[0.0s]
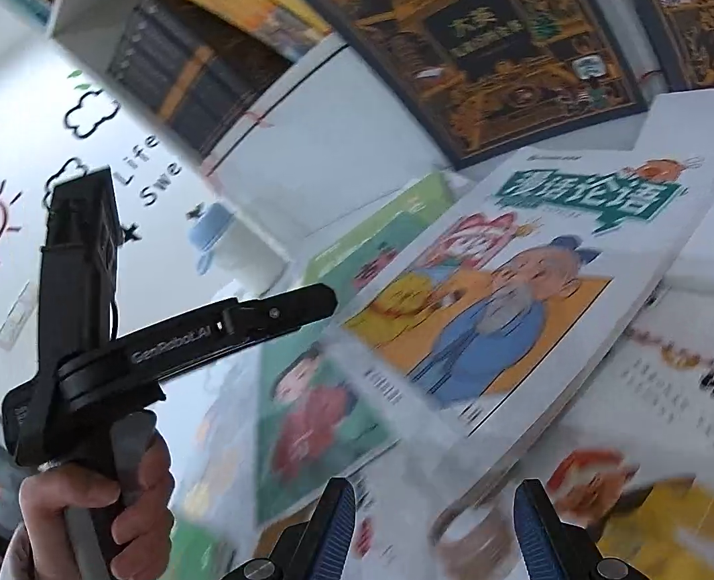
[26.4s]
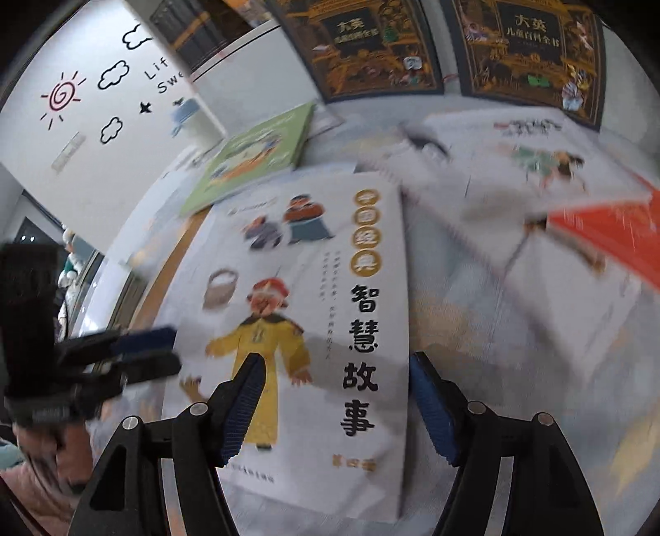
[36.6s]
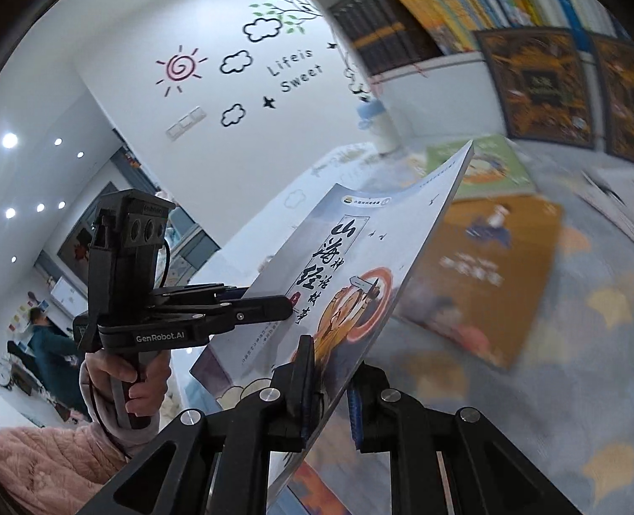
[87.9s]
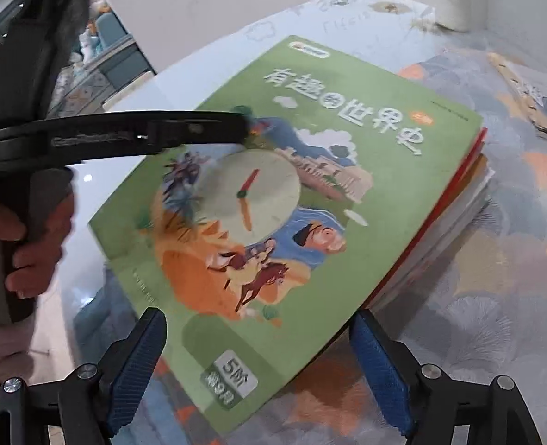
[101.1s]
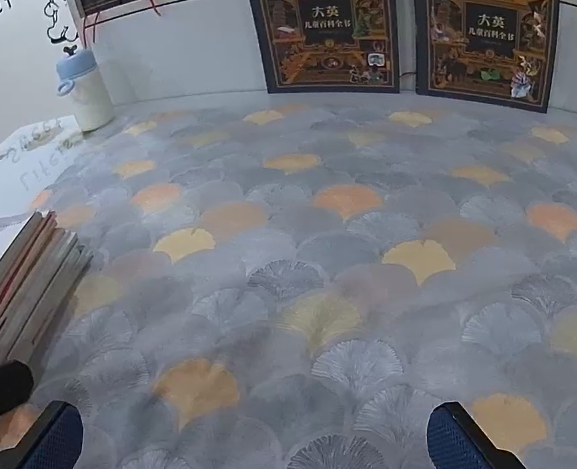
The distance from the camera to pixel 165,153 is 0.485 meters.
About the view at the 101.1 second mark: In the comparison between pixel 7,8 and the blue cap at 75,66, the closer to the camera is the blue cap at 75,66.
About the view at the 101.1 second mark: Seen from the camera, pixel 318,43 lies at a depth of 0.542 meters.
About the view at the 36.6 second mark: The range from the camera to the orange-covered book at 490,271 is 0.220 meters.
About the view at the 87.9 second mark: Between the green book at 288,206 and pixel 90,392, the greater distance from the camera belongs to the green book at 288,206.
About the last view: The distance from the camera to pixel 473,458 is 0.077 meters.
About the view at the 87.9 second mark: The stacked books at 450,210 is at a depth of 0.141 meters.
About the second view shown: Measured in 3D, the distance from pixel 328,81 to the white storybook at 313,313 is 0.370 meters.
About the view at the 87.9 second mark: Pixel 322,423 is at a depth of 0.131 meters.
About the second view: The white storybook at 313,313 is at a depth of 0.147 meters.
